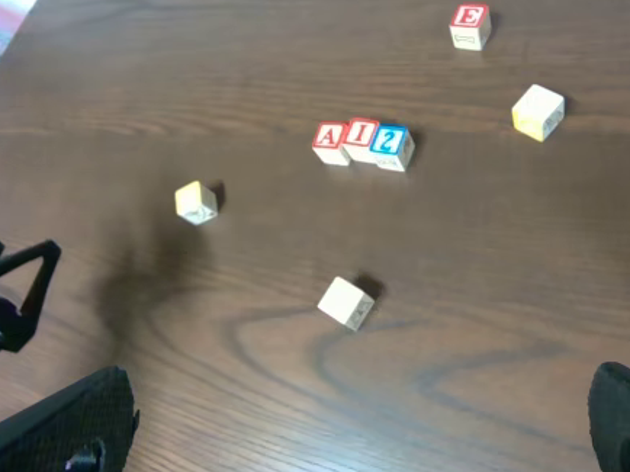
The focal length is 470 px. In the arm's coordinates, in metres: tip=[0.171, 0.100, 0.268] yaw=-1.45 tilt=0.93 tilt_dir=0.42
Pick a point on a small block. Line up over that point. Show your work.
Small block: pixel (195, 199)
Going straight down, the gripper lands at: (504, 440)
Offset right in the picture ≈ -0.278 m
Offset up in the picture ≈ 0.228 m
Picture right, in the arm's axes = (cos(yaw), sin(yaw)) = (cos(-1.45), sin(-1.45)) = (0.121, -0.993)
Picture up, in the arm's axes = (-sin(yaw), cos(yaw)) = (0.993, 0.121)
Move = offset right × picture right + offset up × picture up = -0.278 × (0.121, -0.993) + 0.228 × (0.993, 0.121) = (0.193, 0.304) m
Goal = tip + move = (0.171, 0.100) + (0.193, 0.304) = (0.364, 0.404) m
Distance to move = √(0.193² + 0.304²) = 0.360 m
Lined up before moving (within 0.02 m)? 0.360 ≥ 0.02, so no
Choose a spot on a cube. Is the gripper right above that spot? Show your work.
Cube: pixel (347, 304)
Going straight down, the gripper lands at: (504, 440)
Offset right in the picture ≈ -0.106 m
Offset up in the picture ≈ 0.100 m
Picture right, in the arm's axes = (cos(yaw), sin(yaw)) = (cos(-1.45), sin(-1.45)) = (0.121, -0.993)
Picture up, in the arm's axes = (-sin(yaw), cos(yaw)) = (0.993, 0.121)
Move = offset right × picture right + offset up × picture up = -0.106 × (0.121, -0.993) + 0.100 × (0.993, 0.121) = (0.086, 0.117) m
Goal = tip + move = (0.171, 0.100) + (0.086, 0.117) = (0.257, 0.217) m
Distance to move = √(0.086² + 0.117²) = 0.145 m
Lined up (within 0.02 m)? 0.145 ≥ 0.02, so no
